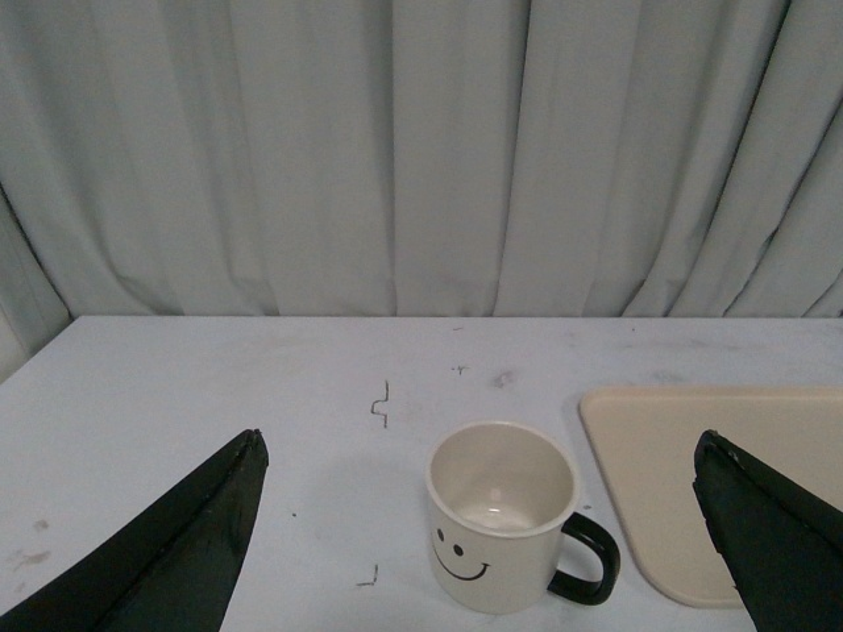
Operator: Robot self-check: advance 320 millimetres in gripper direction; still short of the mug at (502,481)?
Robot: no
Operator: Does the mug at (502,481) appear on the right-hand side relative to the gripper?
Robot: yes
